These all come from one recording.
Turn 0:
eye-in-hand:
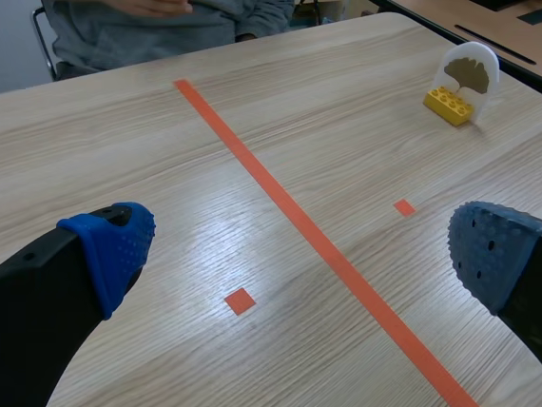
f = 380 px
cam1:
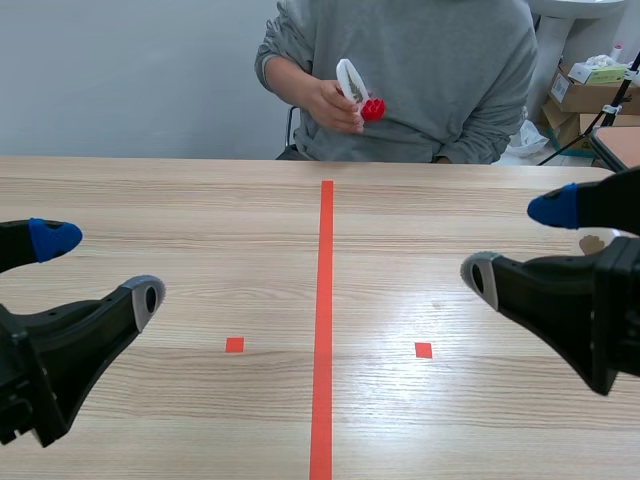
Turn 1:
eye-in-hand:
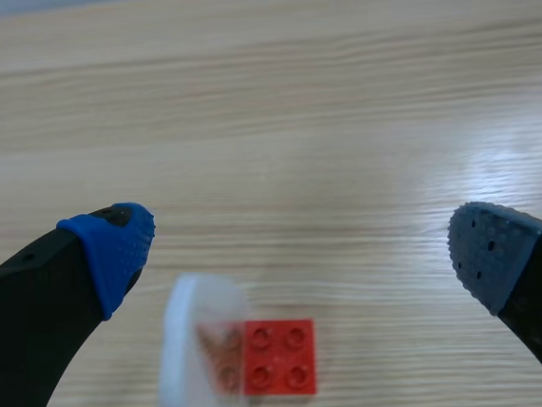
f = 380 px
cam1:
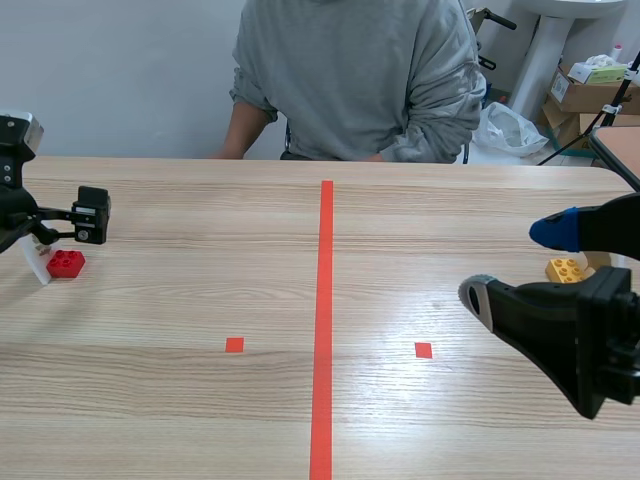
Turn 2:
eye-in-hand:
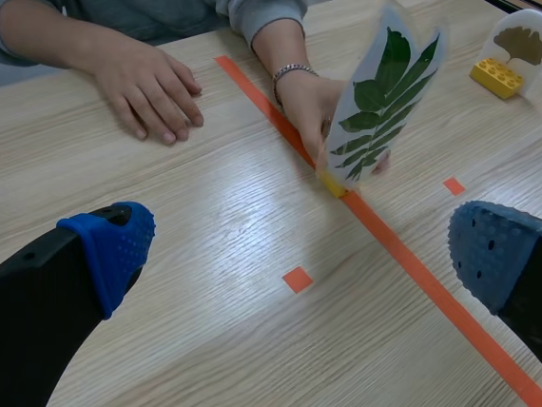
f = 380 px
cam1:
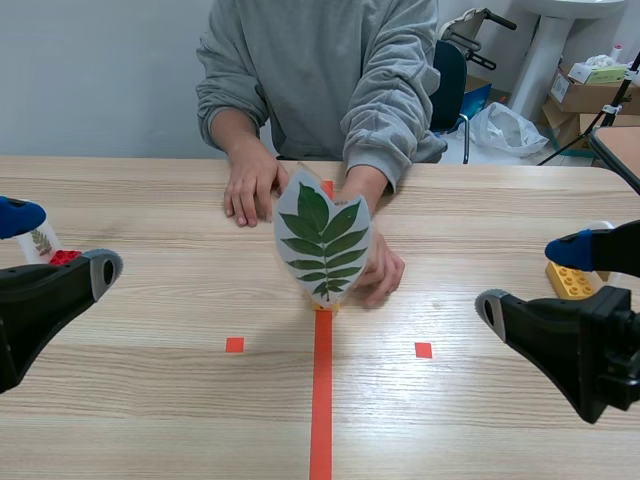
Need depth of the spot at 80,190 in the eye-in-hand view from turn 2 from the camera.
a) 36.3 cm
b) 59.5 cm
a

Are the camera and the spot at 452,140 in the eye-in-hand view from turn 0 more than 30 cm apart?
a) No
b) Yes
b

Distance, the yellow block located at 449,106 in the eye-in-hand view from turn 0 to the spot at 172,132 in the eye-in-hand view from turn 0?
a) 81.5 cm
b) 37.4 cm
b

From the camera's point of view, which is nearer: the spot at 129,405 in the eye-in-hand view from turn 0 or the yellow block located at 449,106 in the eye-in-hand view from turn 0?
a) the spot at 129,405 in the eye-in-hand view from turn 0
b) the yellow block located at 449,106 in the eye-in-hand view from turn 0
a

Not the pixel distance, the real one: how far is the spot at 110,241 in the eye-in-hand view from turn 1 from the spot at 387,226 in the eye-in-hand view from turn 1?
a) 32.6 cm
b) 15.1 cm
b

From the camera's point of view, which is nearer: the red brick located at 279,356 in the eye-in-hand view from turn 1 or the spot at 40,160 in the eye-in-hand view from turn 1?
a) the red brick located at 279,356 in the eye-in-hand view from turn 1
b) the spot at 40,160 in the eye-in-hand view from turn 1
a

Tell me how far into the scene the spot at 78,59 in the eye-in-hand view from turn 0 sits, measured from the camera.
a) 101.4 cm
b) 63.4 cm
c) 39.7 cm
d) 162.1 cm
b

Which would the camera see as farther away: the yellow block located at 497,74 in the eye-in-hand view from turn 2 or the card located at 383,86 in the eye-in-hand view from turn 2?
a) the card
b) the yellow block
b

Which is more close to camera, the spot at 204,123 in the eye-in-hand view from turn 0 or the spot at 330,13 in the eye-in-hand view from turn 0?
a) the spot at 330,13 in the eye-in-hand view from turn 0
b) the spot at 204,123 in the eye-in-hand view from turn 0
b

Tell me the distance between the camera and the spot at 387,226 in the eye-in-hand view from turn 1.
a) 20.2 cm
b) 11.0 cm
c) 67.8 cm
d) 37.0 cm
a

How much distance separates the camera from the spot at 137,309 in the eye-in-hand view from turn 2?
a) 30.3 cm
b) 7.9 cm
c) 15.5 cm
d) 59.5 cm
a

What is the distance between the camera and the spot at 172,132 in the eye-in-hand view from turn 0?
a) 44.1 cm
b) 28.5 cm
a

